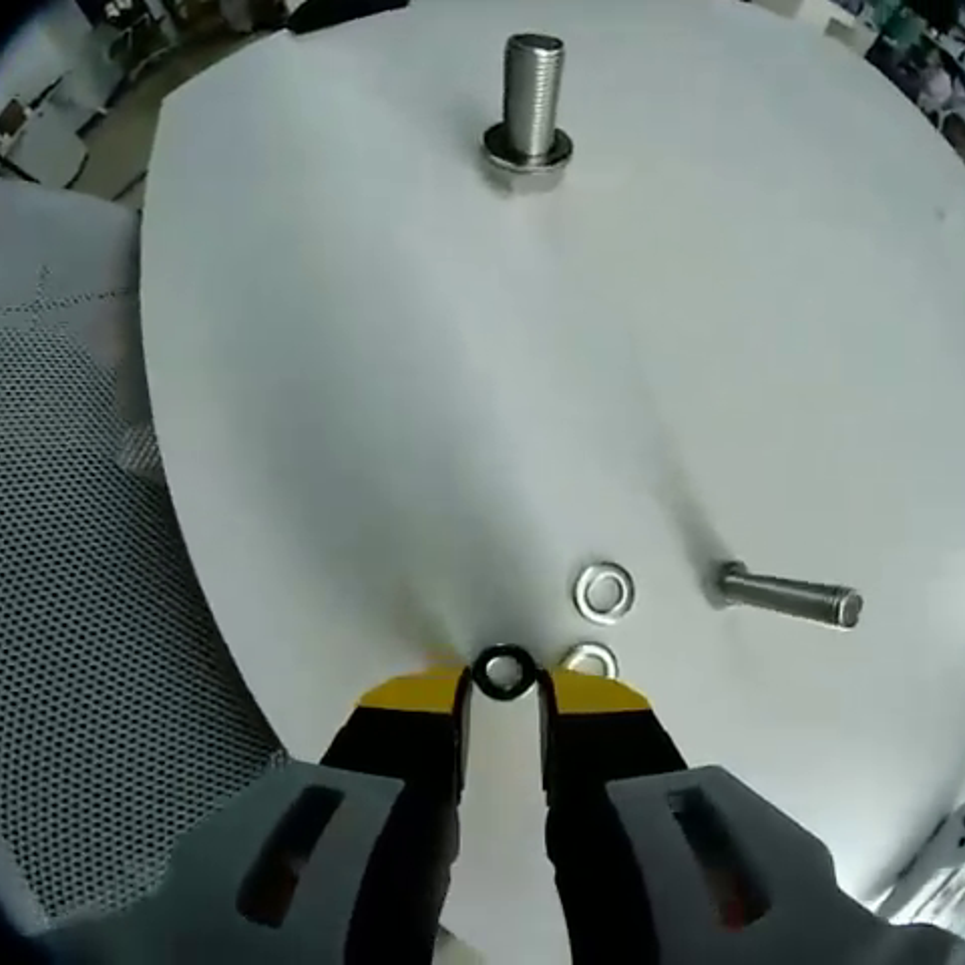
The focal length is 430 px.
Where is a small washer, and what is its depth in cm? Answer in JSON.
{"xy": [596, 573], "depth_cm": 12.8}
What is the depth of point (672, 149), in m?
0.150
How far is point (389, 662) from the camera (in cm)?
12.6
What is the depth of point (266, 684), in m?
0.125
